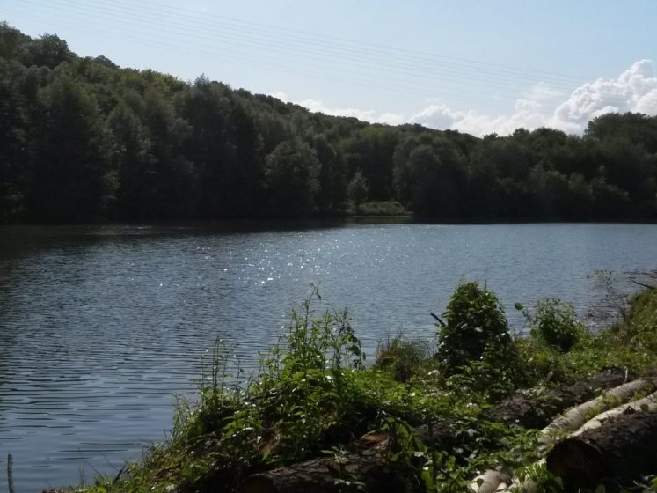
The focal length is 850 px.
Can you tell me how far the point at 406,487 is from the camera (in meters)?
6.88

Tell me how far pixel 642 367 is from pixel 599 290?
22.3m

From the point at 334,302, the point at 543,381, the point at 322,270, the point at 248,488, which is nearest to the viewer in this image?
the point at 248,488

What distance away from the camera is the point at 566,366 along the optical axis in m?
11.3

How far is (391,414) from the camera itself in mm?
7937

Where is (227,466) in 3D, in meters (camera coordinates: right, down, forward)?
(-0.87, 1.88, 7.27)

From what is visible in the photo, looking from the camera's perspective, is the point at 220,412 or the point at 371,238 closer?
the point at 220,412

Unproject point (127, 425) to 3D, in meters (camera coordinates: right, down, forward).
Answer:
(-3.02, 2.70, 12.81)

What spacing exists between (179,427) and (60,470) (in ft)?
8.69

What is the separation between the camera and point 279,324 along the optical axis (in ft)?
75.8

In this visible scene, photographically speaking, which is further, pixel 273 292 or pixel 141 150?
pixel 141 150

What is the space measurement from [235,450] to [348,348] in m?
3.68

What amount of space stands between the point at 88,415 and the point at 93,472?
301 centimetres

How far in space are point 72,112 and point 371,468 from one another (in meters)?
67.7

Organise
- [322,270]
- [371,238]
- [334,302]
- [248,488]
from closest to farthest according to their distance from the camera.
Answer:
[248,488] < [334,302] < [322,270] < [371,238]

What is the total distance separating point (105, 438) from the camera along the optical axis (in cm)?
1212

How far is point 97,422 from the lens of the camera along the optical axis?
13.0m

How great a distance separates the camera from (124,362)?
17783 mm

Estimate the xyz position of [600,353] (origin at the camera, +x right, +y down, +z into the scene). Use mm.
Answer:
(4005, 1575, 12521)

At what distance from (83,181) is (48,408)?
59.9 meters

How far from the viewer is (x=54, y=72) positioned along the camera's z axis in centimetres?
7789

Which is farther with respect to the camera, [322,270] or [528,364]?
[322,270]

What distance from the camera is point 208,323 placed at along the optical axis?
2319 cm
